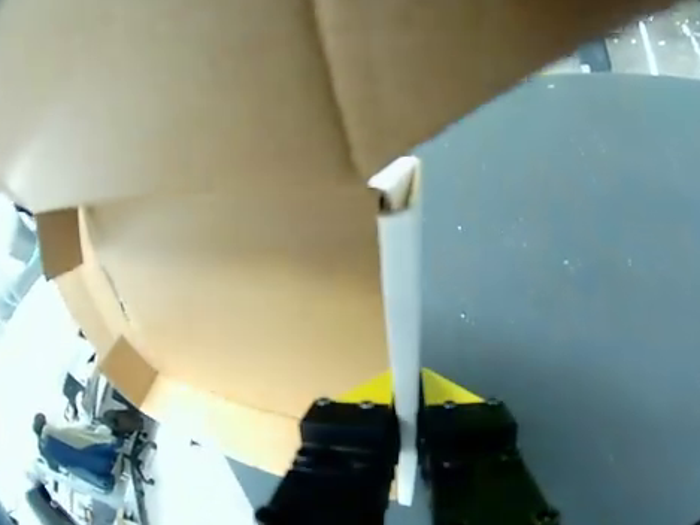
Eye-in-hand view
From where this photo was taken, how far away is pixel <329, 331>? 116 mm
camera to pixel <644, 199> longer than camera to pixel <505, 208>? no
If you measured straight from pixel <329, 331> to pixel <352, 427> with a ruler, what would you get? 51 mm
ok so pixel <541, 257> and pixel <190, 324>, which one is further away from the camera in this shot pixel <541, 257>
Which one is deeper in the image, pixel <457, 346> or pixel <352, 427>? pixel <457, 346>
